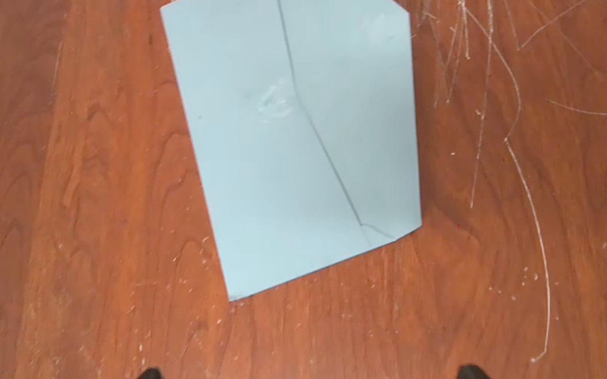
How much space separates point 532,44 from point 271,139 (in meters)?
0.175

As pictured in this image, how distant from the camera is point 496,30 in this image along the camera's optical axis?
0.242m

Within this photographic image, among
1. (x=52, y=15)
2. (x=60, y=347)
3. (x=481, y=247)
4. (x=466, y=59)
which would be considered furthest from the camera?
(x=52, y=15)

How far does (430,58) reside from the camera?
24.9 cm

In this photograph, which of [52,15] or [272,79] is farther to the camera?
[52,15]

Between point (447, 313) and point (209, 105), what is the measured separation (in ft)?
0.660

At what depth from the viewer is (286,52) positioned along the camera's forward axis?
27.2 cm

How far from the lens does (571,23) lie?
232mm

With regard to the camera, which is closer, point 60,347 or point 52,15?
point 60,347

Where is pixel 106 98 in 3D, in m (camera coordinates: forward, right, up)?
(0.301, -0.153, 0.067)

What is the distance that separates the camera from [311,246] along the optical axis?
0.801ft

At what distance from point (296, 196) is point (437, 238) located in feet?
0.293

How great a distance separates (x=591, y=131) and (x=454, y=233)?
0.096 m

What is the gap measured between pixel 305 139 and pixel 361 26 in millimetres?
78

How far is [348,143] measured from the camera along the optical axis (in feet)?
0.820

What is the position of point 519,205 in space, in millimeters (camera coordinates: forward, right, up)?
(222, 124, -8)

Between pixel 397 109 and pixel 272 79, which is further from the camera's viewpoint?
pixel 272 79

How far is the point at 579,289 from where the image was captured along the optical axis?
0.683 feet

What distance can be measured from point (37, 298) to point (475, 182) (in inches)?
11.98

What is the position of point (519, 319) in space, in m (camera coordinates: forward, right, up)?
(0.212, 0.117, -0.065)

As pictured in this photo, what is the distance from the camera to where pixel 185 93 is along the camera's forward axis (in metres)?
0.285

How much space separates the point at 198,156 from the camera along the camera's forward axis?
0.896 feet

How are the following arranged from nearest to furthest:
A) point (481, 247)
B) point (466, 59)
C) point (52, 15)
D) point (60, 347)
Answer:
point (481, 247) → point (466, 59) → point (60, 347) → point (52, 15)
